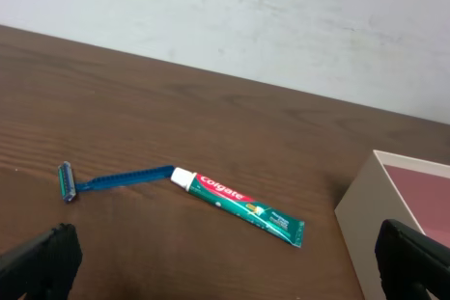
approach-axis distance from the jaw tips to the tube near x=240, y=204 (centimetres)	17.9
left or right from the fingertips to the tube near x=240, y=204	right
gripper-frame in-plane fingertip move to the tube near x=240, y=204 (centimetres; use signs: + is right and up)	(2.0, -13.7)
